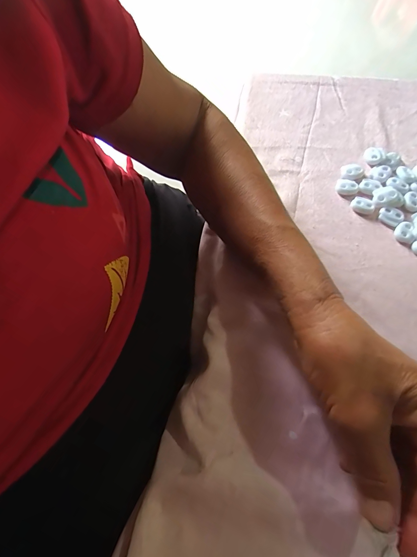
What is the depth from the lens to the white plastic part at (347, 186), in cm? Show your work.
Opposite edges: (335, 188), (359, 188)
True size across the line of sight ≈ 2.4 cm
Size in pixels = 359 - 335 = 24 px
Focal length ≈ 300 px
Distance = focal length * true size / size in pixels = 300 * 2.4 / 24 = 30.0 cm
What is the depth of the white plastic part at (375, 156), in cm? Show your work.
Opposite edges: (363, 157), (385, 157)
True size across the line of sight ≈ 2.4 cm
Size in pixels = 385 - 363 = 22 px
Distance = focal length * true size / size in pixels = 300 * 2.4 / 22 = 32.7 cm
